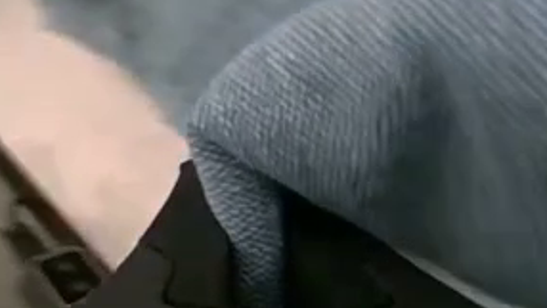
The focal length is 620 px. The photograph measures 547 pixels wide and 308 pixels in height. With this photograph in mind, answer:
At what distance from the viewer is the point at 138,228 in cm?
40.0

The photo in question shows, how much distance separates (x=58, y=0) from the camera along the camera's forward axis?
0.405 metres

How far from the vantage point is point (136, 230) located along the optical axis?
40.1 centimetres

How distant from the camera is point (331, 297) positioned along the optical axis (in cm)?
6.6

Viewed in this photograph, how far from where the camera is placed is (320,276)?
0.070 metres

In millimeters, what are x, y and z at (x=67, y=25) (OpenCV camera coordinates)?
(-143, -88, 410)

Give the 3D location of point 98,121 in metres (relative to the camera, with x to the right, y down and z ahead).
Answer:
(-0.119, -0.022, 0.409)

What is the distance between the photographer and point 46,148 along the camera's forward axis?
431 mm

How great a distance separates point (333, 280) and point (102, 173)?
362 millimetres

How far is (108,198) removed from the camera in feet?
1.343

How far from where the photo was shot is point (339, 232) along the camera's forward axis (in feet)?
0.266

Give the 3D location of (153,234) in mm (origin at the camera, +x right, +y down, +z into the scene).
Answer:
(-15, 10, 77)

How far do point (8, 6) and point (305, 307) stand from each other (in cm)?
44.1

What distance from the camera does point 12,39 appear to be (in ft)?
1.448
